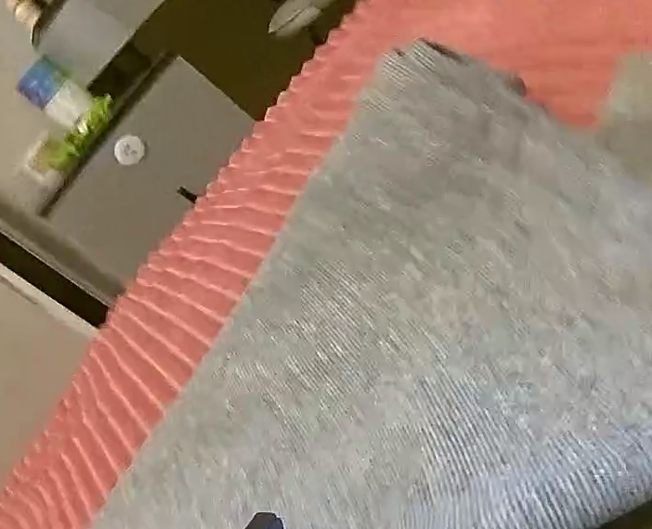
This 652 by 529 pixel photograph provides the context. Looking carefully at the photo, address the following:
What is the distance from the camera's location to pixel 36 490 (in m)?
0.420

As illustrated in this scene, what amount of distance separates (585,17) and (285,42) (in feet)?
3.927

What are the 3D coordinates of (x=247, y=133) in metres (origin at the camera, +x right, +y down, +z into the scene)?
(-0.156, -0.264, 1.376)

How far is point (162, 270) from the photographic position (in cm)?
49.7

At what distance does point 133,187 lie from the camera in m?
1.305

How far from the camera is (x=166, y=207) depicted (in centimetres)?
133.8

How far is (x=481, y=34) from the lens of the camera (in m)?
0.353

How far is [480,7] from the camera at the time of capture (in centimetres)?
37.7

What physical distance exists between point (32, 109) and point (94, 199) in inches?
16.76

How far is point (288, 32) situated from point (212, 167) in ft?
1.024

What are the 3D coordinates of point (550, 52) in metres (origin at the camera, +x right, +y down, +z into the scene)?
(0.097, -0.097, 0.289)

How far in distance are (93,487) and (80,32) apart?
1.144 m

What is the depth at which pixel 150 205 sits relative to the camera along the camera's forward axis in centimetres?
132.5

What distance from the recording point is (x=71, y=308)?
4.742 feet

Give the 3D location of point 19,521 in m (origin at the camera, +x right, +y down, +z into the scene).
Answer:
(-0.211, 0.166, 0.418)

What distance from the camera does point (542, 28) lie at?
308 mm
